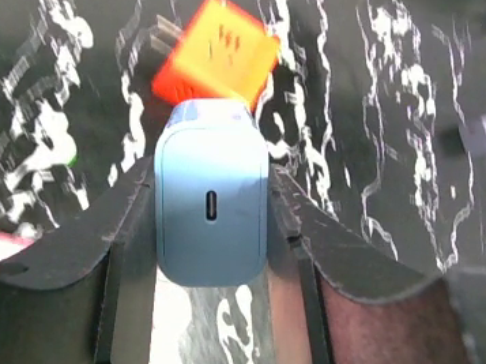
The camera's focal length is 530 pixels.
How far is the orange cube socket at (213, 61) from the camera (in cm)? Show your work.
Actual span ≈ 6.0 cm
Endpoints: (180, 40), (260, 92)
Apparent span = √((260 − 180)² + (92 − 40)²) = 95 px
Distance from the camera = focal length × actual span ÷ apparent span = 530 × 6.0 ÷ 95 = 33.5 cm
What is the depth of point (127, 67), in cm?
37.5
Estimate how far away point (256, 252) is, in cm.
13.3
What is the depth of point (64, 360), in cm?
5.7
